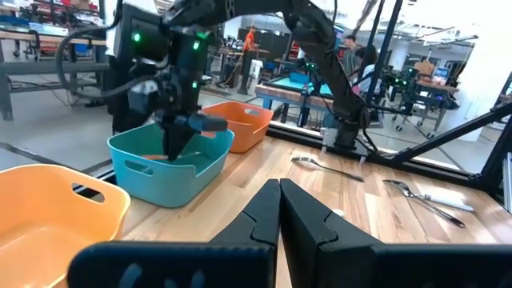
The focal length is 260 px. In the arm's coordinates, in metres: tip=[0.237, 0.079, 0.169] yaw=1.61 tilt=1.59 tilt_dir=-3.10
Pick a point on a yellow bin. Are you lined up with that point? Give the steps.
Yellow bin: pixel (54, 221)
Where the gripper would land if it went straight down: below the image
Gap right in the image ~ -0.225 m
Gap up in the image ~ 0.155 m
Image right, in the arm's axes = (cos(yaw), sin(yaw)) = (cos(1.61), sin(1.61)) = (-0.039, 0.999)
Image up, in the arm's axes = (-sin(yaw), cos(yaw)) = (-0.999, -0.039)
Move = gap right * image right + gap up * image up = -0.225 * (-0.039, 0.999) + 0.155 * (-0.999, -0.039) = (-0.146, -0.231) m
Goal = tip + move = (0.237, 0.079) + (-0.146, -0.231) = (0.091, -0.152) m
Length of the move = sqrt((-0.146)**2 + (-0.231)**2) = 0.273 m
Lined up (within 0.02 m)? 0.273 >= 0.02, so no
